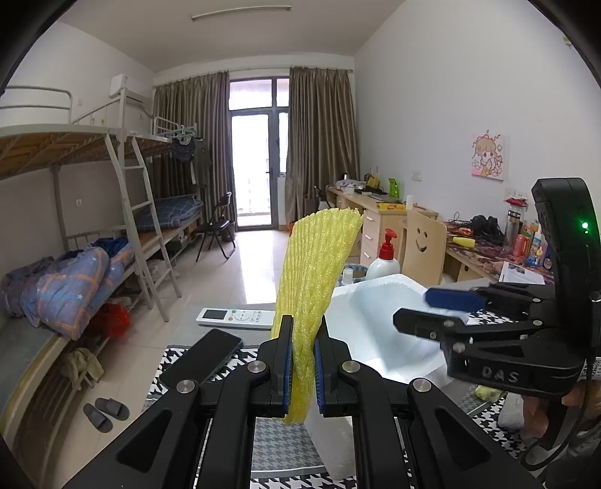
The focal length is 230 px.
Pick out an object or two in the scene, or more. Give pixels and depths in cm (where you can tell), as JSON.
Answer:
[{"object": "box", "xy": [390, 280], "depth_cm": 28.4}, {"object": "yellow foam net sleeve", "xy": [315, 256]}, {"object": "dark phone", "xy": [203, 357], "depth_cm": 34.8}, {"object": "white remote", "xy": [236, 316], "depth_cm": 45.0}]

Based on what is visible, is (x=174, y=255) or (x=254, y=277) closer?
(x=254, y=277)

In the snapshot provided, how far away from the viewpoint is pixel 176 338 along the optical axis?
39.5cm

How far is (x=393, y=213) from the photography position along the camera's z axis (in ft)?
5.248

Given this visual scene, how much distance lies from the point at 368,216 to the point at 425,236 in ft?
2.844

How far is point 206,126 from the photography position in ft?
9.404

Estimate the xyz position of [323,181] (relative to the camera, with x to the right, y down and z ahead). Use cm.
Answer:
(32.3, -124.4, 342.0)

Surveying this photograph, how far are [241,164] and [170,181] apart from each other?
120.0 cm

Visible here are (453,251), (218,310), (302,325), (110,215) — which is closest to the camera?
(302,325)

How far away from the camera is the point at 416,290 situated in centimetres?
26.1

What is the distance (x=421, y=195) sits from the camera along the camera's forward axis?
186.1 cm

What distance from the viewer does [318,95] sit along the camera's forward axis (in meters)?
2.886

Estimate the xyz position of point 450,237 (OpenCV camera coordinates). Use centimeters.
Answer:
(72.7, -12.2, 96.1)

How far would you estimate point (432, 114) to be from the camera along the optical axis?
1.433 m

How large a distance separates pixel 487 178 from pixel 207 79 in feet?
12.651

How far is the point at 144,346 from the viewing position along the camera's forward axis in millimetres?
1230

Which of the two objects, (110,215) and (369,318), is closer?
(369,318)

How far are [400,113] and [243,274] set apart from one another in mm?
2395
